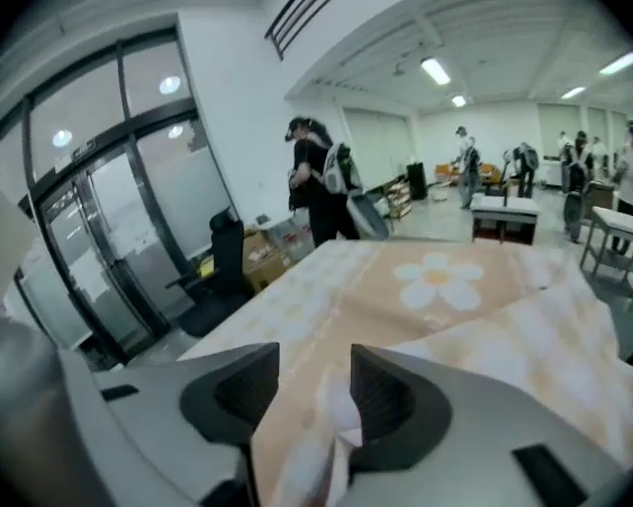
farther item, the surface at [314, 191] vs the surface at [208, 207] - The surface at [208, 207].
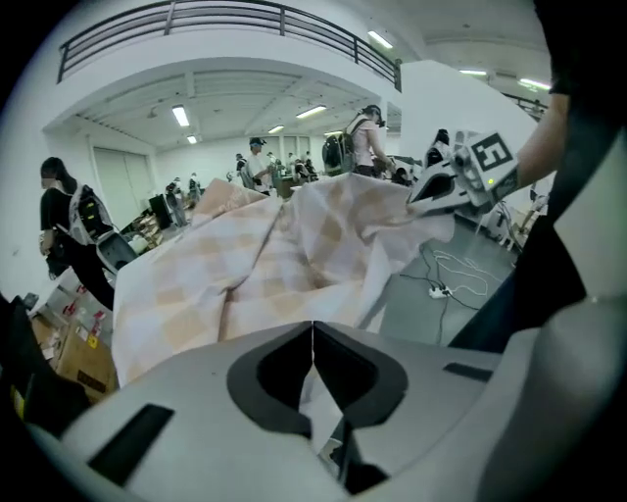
farther item, the surface at [439, 224] vs the surface at [445, 302] - The surface at [445, 302].
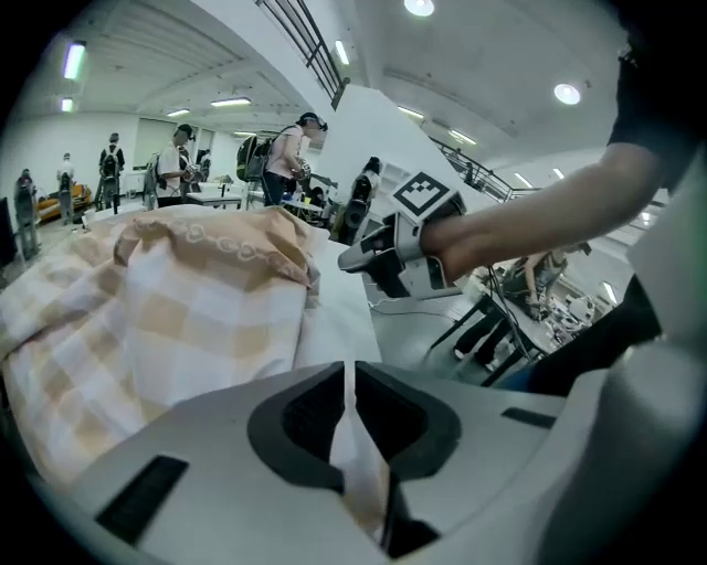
farther item, the surface at [431, 220] vs the surface at [248, 178] - The surface at [248, 178].
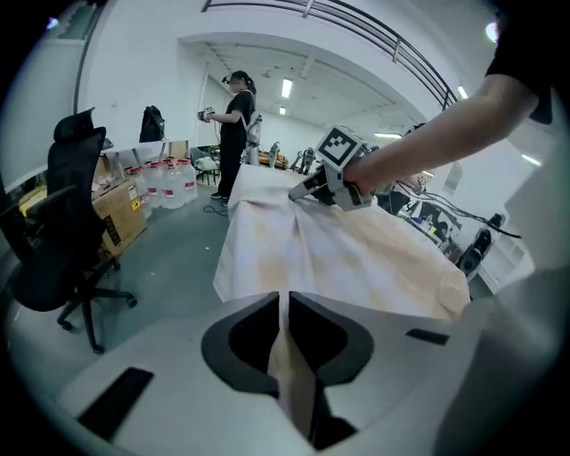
farther item, the surface at [305, 183] vs the surface at [174, 230] - The surface at [174, 230].
